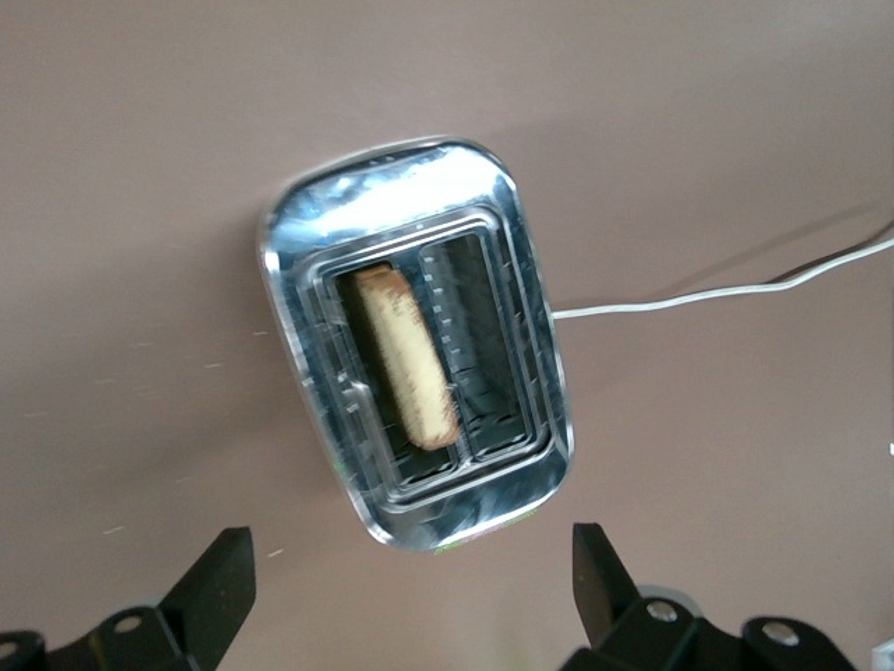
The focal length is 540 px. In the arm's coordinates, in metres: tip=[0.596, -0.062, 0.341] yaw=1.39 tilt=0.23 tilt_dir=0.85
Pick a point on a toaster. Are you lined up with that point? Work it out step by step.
Toaster: pixel (405, 176)
Spot straight below the gripper: (374, 376)
Gap right in the picture ≈ 0.021 m
Gap up in the picture ≈ 0.113 m
Picture right, in the arm's axes = (cos(yaw), sin(yaw)) = (cos(1.39), sin(1.39)) = (0.180, 0.984)
Picture up, in the arm's axes = (-sin(yaw), cos(yaw)) = (-0.984, 0.180)
Move = gap right * picture right + gap up * picture up = 0.021 * (0.180, 0.984) + 0.113 * (-0.984, 0.180) = (-0.107, 0.041) m
Goal = tip + move = (0.596, -0.062) + (-0.107, 0.041) = (0.489, -0.021) m
Length of the move = sqrt((-0.107)^2 + 0.041^2) = 0.115 m
Lined up (within 0.02 m)? 0.115 >= 0.02, so no
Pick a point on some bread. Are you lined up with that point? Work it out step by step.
Bread: pixel (405, 358)
Spot straight below the gripper: (374, 376)
Gap right in the picture ≈ 0.017 m
Gap up in the picture ≈ 0.013 m
Picture right, in the arm's axes = (cos(yaw), sin(yaw)) = (cos(1.39), sin(1.39)) = (0.180, 0.984)
Picture up, in the arm's axes = (-sin(yaw), cos(yaw)) = (-0.984, 0.180)
Move = gap right * picture right + gap up * picture up = 0.017 * (0.180, 0.984) + 0.013 * (-0.984, 0.180) = (-0.010, 0.019) m
Goal = tip + move = (0.596, -0.062) + (-0.010, 0.019) = (0.586, -0.043) m
Length of the move = sqrt((-0.010)^2 + 0.019^2) = 0.021 m
Lined up (within 0.02 m)? 0.021 >= 0.02, so no
